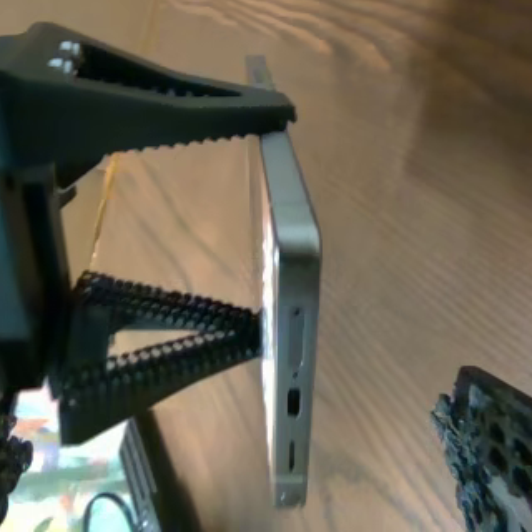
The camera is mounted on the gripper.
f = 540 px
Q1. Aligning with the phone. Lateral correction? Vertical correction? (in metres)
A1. right by 0.015 m, then up by 0.029 m

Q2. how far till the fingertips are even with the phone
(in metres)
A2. 0.027 m

